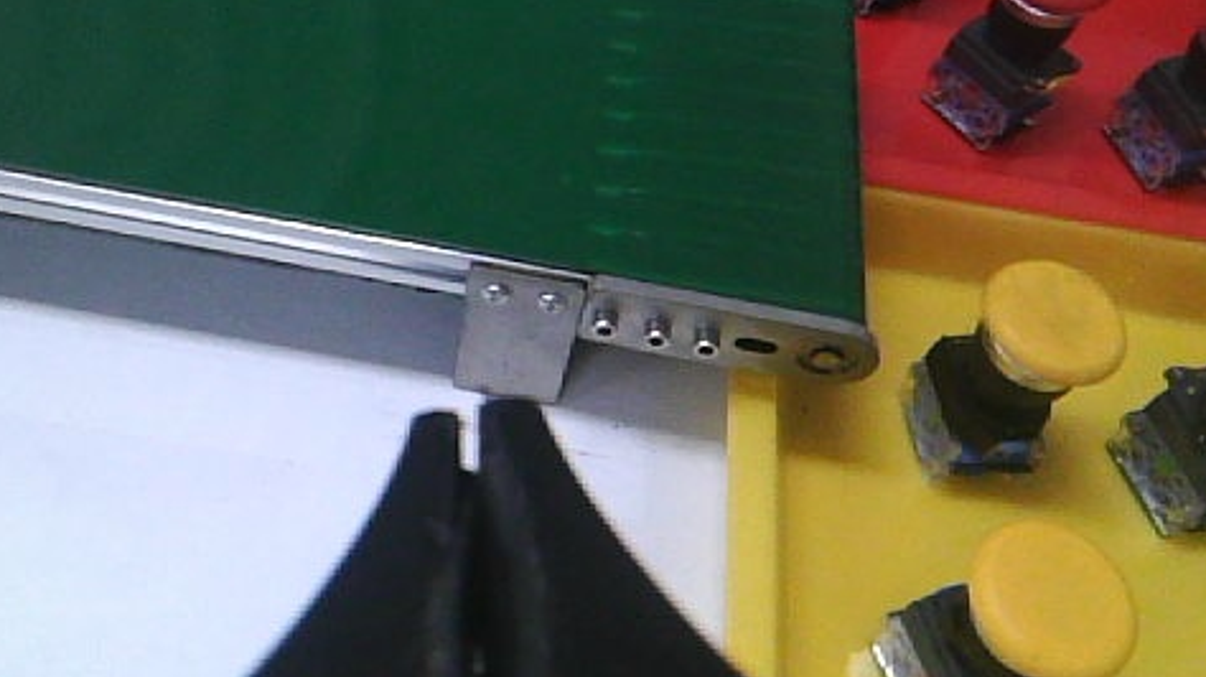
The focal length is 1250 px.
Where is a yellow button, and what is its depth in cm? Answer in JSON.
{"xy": [1052, 609], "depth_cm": 28.8}
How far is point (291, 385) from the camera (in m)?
0.394
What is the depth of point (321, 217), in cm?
34.9
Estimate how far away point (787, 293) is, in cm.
34.6
